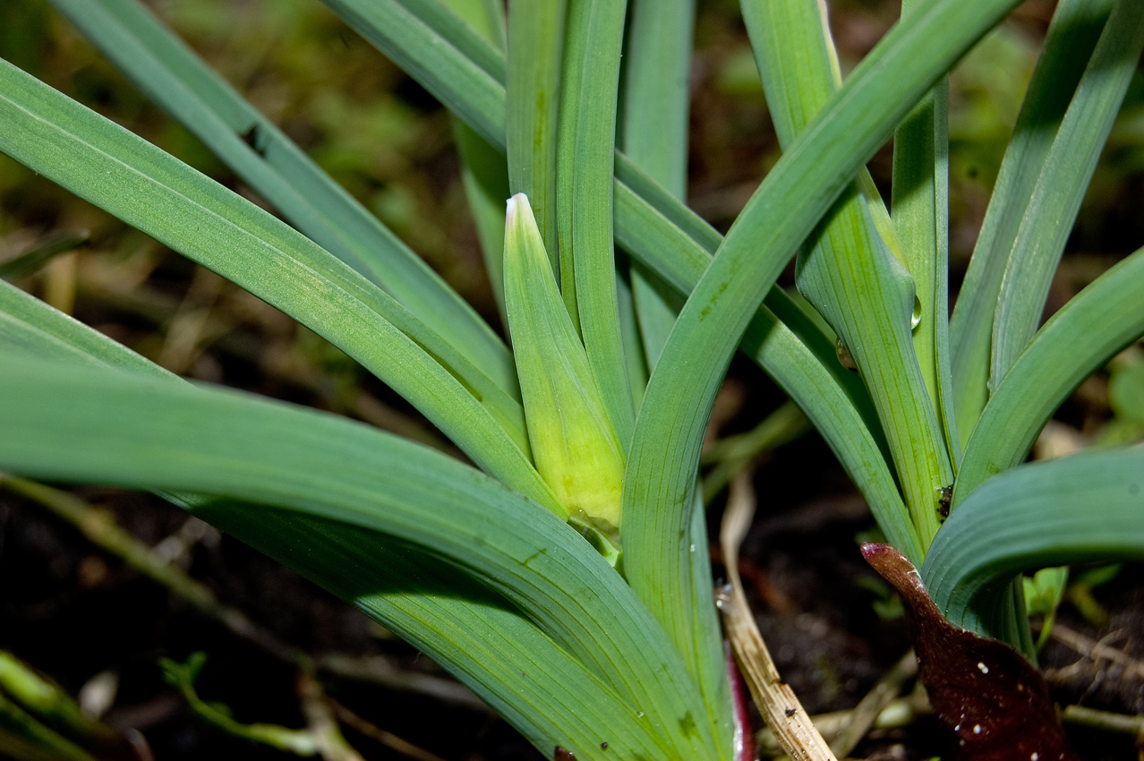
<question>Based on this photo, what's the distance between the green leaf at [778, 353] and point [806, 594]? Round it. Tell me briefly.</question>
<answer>Close to 3 inches.</answer>
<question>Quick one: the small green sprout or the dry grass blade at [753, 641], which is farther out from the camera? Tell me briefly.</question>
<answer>The dry grass blade is the farther one.</answer>
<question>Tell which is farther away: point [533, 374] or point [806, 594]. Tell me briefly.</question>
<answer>It's point [806, 594].</answer>
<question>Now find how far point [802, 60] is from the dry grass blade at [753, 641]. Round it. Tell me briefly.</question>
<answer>Somewhere around 4 inches.</answer>
